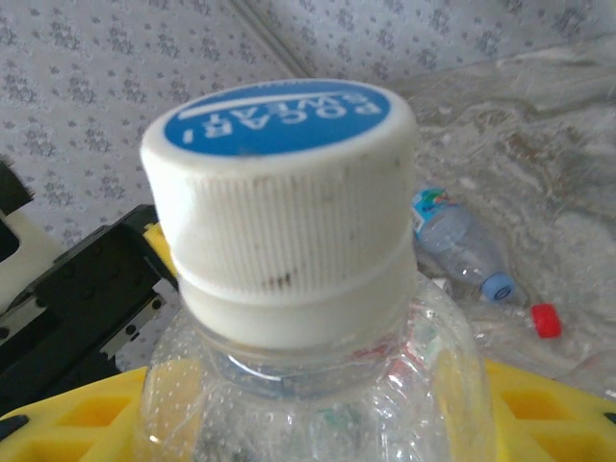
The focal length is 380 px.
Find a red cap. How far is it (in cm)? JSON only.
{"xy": [546, 320], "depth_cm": 34.6}
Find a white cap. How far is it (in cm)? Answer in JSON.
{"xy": [280, 192], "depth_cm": 4.9}
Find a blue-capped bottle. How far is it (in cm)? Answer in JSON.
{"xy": [452, 236], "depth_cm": 44.3}
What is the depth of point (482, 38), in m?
0.611
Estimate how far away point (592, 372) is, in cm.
34.1
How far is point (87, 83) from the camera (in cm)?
64.6
